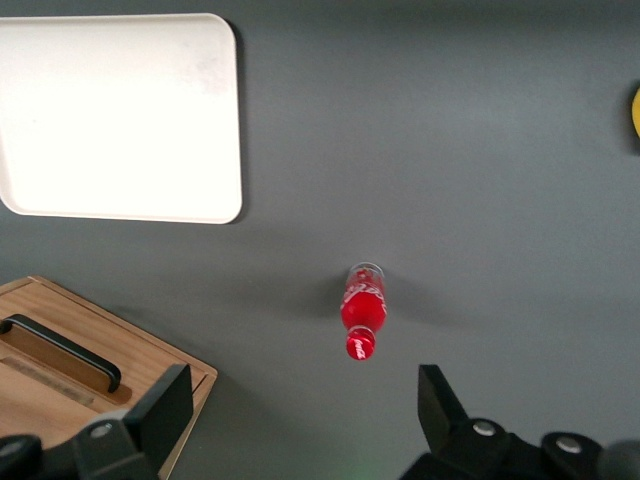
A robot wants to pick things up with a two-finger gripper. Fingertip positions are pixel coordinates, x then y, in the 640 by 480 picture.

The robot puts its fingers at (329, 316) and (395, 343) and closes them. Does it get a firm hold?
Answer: Yes

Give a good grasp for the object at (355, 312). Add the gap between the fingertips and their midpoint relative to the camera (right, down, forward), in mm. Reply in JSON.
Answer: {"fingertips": [[334, 328], [387, 327]], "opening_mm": 55, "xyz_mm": [37, 91, 399]}

